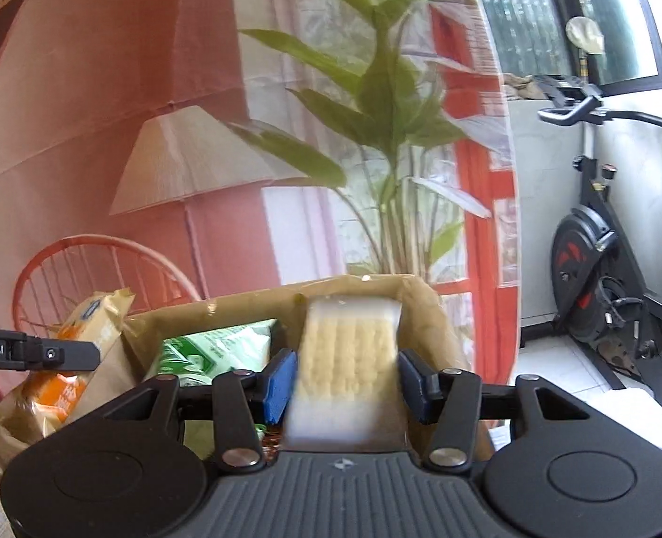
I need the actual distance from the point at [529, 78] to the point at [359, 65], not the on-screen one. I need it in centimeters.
121.5 cm
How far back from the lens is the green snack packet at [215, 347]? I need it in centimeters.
23.3 cm
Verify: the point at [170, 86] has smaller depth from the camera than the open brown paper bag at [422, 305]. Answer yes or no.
No
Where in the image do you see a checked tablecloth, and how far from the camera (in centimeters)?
No checked tablecloth in view
